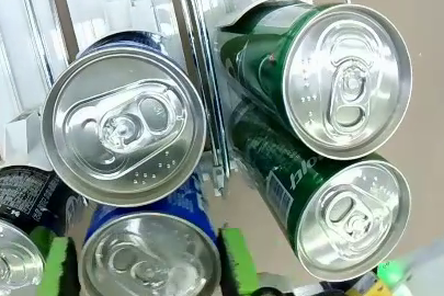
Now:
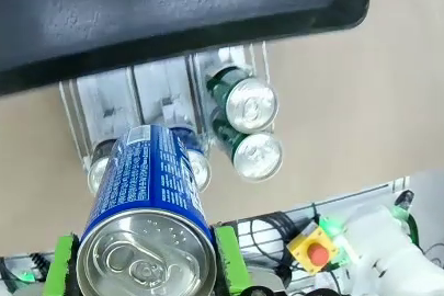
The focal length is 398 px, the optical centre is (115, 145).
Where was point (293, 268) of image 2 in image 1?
out of view
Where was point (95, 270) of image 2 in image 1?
moved
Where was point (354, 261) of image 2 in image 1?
out of view
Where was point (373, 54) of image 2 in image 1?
out of view
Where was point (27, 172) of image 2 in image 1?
out of view
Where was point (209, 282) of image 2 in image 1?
on the gripper
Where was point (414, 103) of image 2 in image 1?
out of view
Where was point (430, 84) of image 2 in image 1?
out of view
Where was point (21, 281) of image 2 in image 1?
out of view
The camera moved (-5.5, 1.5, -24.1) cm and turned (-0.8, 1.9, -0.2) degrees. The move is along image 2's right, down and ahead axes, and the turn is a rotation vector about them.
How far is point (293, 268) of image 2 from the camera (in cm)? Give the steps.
Match in image 1: out of view, so can't triangulate
Depth by eye ≈ 73.0 cm
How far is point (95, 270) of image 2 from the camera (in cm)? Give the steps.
Match in image 1: it moved, so can't triangulate
Depth by eye ≈ 13.0 cm
